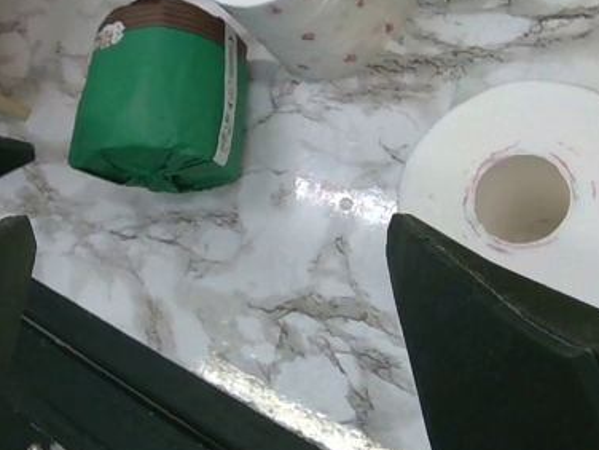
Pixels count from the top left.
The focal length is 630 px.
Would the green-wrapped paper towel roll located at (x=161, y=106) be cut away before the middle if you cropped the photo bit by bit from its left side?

yes

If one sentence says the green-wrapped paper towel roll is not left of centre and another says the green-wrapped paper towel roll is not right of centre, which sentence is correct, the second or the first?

the second

